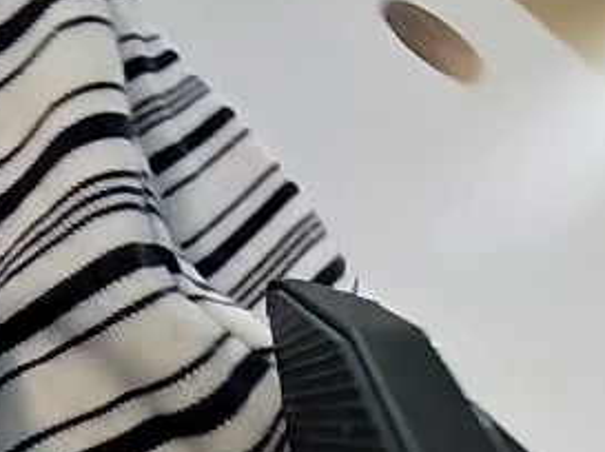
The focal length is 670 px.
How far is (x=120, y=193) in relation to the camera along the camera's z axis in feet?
0.330

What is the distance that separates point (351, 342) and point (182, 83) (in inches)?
3.74

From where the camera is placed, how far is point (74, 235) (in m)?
0.096

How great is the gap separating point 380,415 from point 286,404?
0.023 m

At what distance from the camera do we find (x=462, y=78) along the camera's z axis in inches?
10.91

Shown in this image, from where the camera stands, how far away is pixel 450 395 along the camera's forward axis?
7.0 centimetres

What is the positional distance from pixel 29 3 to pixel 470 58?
0.706 feet

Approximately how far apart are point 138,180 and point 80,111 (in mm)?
15

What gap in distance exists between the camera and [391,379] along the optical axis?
70mm

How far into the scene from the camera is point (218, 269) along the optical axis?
12.6 centimetres

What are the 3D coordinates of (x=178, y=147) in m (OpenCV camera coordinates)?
(-0.026, -0.017, 0.139)

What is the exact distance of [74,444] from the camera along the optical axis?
0.083 meters

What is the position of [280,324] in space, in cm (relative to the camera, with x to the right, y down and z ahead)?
(-0.3, 1.3, 9.1)

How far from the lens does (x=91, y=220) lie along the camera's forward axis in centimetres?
9.8

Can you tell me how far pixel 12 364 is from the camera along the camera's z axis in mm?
86

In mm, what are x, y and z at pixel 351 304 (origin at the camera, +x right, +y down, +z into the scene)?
(6, 9, 84)
